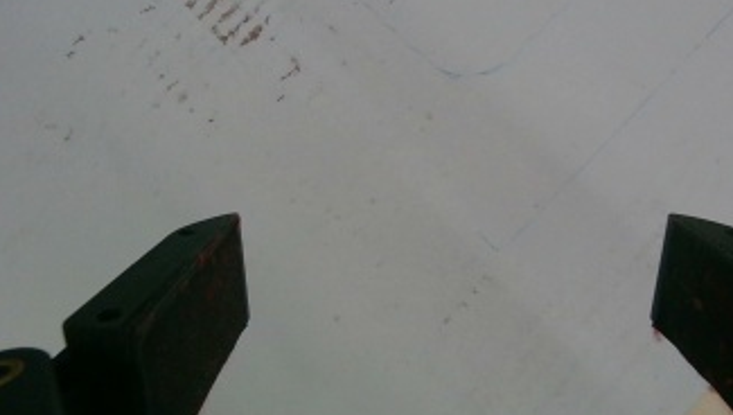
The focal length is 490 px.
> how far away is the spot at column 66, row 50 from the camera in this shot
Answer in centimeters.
29.4 centimeters
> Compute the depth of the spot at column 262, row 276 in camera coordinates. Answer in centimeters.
25.4 centimeters
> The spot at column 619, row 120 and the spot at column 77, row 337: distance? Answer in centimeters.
26.2 centimeters
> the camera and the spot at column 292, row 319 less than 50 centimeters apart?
yes
